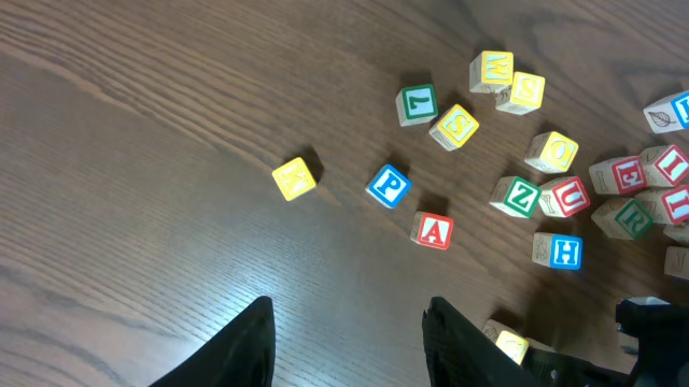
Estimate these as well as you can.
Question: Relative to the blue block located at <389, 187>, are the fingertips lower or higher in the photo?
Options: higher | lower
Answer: lower

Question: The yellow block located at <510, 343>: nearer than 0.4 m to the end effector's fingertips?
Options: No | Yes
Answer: Yes

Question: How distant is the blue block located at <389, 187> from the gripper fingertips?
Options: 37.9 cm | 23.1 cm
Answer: 23.1 cm

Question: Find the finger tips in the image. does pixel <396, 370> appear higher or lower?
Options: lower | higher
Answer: lower

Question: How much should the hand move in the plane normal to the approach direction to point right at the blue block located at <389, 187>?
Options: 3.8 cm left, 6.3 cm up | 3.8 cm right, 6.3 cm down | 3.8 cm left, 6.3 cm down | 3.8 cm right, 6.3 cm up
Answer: 3.8 cm right, 6.3 cm down

